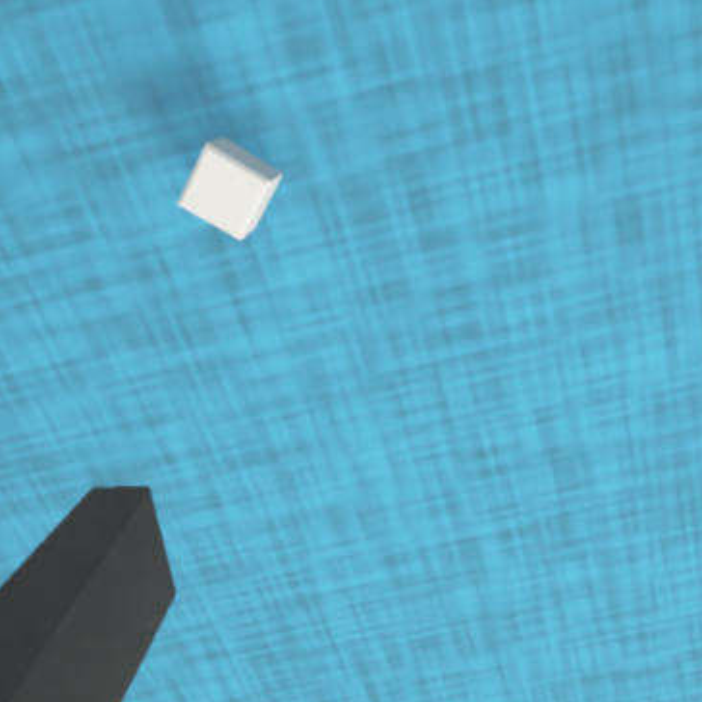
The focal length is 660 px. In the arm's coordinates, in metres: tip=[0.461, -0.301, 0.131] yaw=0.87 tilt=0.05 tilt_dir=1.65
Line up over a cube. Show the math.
Cube: at (230, 188)
Spot straight below the gripper: (437, 295)
Gap right in the picture ≈ -0.057 m
Gap up in the picture ≈ 0.040 m
Picture right, in the arm's axes = (cos(yaw), sin(yaw)) = (cos(0.87), sin(0.87)) = (0.645, 0.764)
Picture up, in the arm's axes = (-sin(yaw), cos(yaw)) = (-0.764, 0.645)
Move = gap right * picture right + gap up * picture up = -0.057 * (0.645, 0.764) + 0.040 * (-0.764, 0.645) = (-0.067, -0.018) m
New position = tip + move = (0.461, -0.301) + (-0.067, -0.018) = (0.394, -0.319) m
Length of the move = sqrt((-0.067)^2 + (-0.018)^2) = 0.069 m
Lined up before the move (within 0.02 m)? 0.069 >= 0.02, so no
